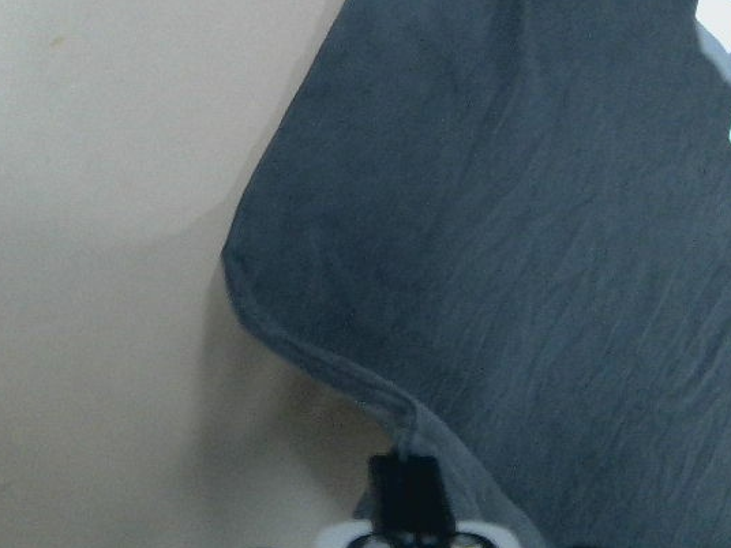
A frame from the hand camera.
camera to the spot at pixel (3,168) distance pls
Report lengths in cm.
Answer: 20.3 cm
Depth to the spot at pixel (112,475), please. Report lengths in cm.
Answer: 21.6 cm
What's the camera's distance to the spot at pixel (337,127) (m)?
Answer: 0.255 m
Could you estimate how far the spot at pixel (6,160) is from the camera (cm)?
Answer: 20.3 cm
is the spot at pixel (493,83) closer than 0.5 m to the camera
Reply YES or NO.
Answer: YES
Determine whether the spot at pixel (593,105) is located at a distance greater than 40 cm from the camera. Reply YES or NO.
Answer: NO
